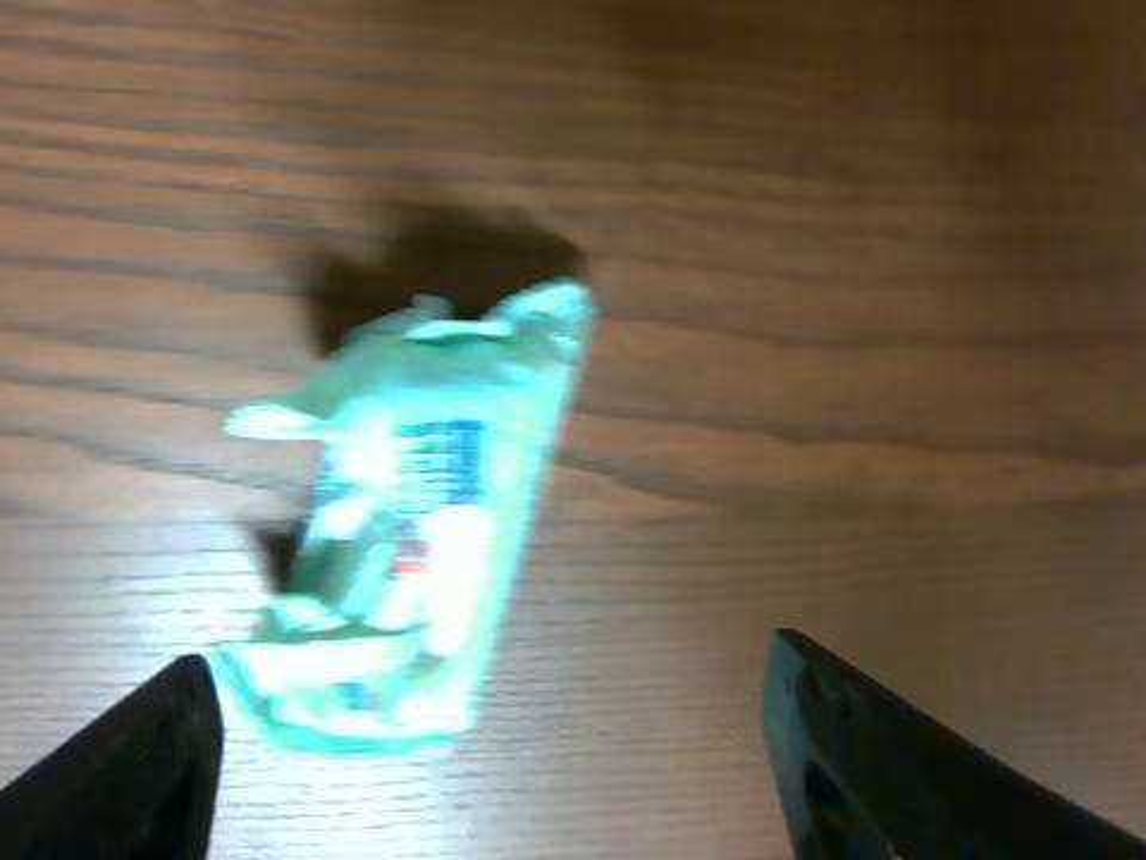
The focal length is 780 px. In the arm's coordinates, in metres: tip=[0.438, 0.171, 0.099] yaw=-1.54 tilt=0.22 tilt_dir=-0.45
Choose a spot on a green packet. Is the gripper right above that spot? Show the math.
Green packet: pixel (433, 404)
Spot straight below the gripper: (438, 527)
Error right in the picture ≈ 0.000 m
Error up in the picture ≈ 0.025 m
Picture right, in the arm's axes = (cos(yaw), sin(yaw)) = (cos(-1.54), sin(-1.54)) = (0.031, -1.000)
Picture up, in the arm's axes = (-sin(yaw), cos(yaw)) = (1.000, 0.031)
Move = error right × picture right + error up × picture up = 0.000 × (0.031, -1.000) + 0.025 × (1.000, 0.031) = (0.025, 0.001) m
Goal = tip + move = (0.438, 0.171) + (0.025, 0.001) = (0.463, 0.172) m
Distance to move = √(0.025² + 0.001²) = 0.025 m
Lined up (within 0.02 m)? 0.025 ≥ 0.02, so no
